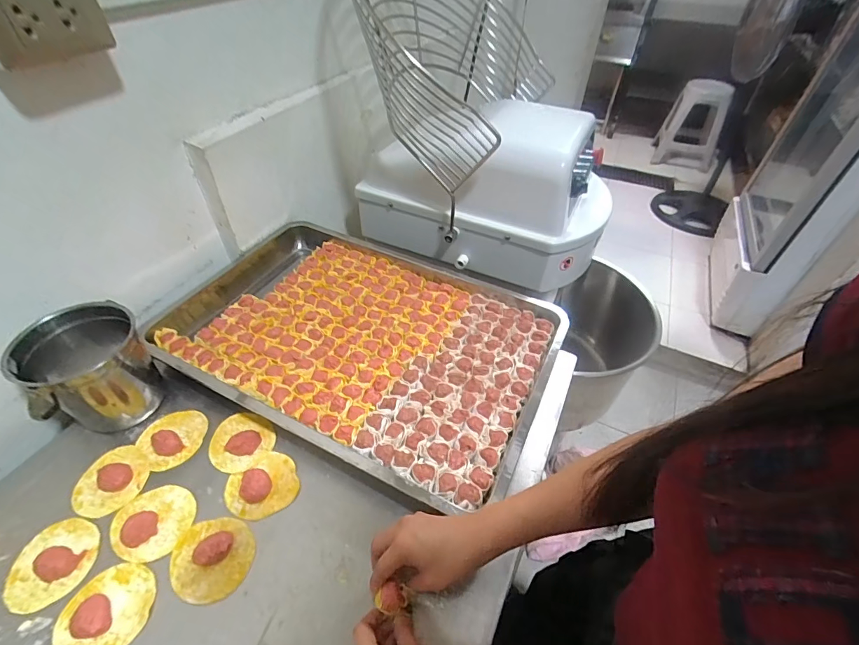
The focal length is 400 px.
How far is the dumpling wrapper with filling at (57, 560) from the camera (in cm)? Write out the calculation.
Edges: (7, 609), (93, 523)
Real size ~ 13.2 cm
Size in the image = sqrt((93 - 7)**2 + (609 - 523)**2) = 122 px
Distance = focal length * real size / size in the image = 400 * 13.2 / 122 = 43.3 cm
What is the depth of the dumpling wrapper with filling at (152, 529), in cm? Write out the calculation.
Edges: (115, 553), (193, 495)
Real size ~ 11.3 cm
Size in the image = sqrt((193 - 115)**2 + (553 - 495)**2) = 97 px
Distance = focal length * real size / size in the image = 400 * 11.3 / 97 = 46.6 cm
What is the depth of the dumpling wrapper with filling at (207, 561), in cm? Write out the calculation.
Edges: (212, 519), (212, 604)
Real size ~ 9.3 cm
Size in the image = 604 - 519 = 85 px
Distance = focal length * real size / size in the image = 400 * 9.3 / 85 = 43.8 cm
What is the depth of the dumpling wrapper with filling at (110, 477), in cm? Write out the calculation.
Edges: (73, 510), (145, 456)
Real size ~ 11.2 cm
Size in the image = sqrt((145 - 73)**2 + (510 - 456)**2) = 90 px
Distance = focal length * real size / size in the image = 400 * 11.2 / 90 = 49.8 cm
